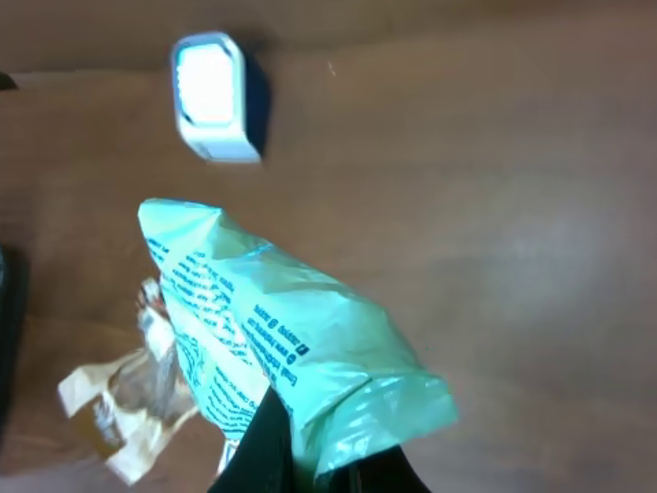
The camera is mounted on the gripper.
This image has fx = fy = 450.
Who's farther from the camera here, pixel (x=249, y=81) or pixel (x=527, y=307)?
pixel (x=249, y=81)
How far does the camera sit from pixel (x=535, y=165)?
about 42.6cm
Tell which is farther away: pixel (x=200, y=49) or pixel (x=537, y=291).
pixel (x=200, y=49)
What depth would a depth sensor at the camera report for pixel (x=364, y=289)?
about 47.1cm
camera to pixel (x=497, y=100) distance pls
about 45.0cm
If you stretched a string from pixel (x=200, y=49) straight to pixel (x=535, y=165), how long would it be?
about 38.2cm
